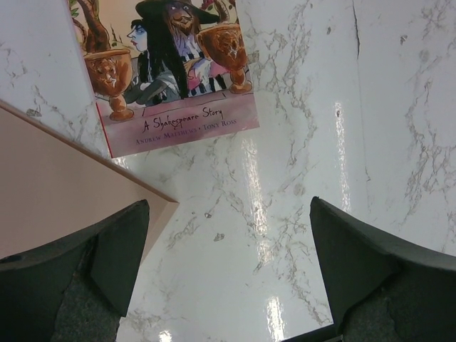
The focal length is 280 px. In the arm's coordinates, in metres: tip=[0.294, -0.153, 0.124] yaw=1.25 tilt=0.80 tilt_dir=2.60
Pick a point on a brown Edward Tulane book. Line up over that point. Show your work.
Brown Edward Tulane book: pixel (60, 188)
Spot straight below the gripper: (204, 179)
Error right in the image ≈ -0.116 m
Error up in the image ≈ -0.001 m
Image right, in the arm's axes = (cos(yaw), sin(yaw)) = (cos(1.25), sin(1.25)) = (0.315, 0.949)
Image up, in the arm's axes = (-sin(yaw), cos(yaw)) = (-0.949, 0.315)
Move = error right · image right + error up · image up = -0.116 · (0.315, 0.949) + (-0.001) · (-0.949, 0.315) = (-0.036, -0.110) m
Target = tip + move = (0.294, -0.153) + (-0.036, -0.110) = (0.258, -0.263) m
Length of the move = √((-0.036)² + (-0.110)²) = 0.116 m
Already lined up (within 0.02 m)? 0.116 ≥ 0.02, so no
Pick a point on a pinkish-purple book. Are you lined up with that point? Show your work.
Pinkish-purple book: pixel (165, 60)
Spot straight below the gripper: (204, 179)
Error right in the image ≈ -0.031 m
Error up in the image ≈ 0.100 m
Image right, in the arm's axes = (cos(yaw), sin(yaw)) = (cos(1.25), sin(1.25)) = (0.315, 0.949)
Image up, in the arm's axes = (-sin(yaw), cos(yaw)) = (-0.949, 0.315)
Move = error right · image right + error up · image up = -0.031 · (0.315, 0.949) + 0.100 · (-0.949, 0.315) = (-0.105, 0.002) m
Target = tip + move = (0.294, -0.153) + (-0.105, 0.002) = (0.189, -0.151) m
Length of the move = √((-0.105)² + 0.002²) = 0.105 m
Lined up (within 0.02 m)? 0.105 ≥ 0.02, so no
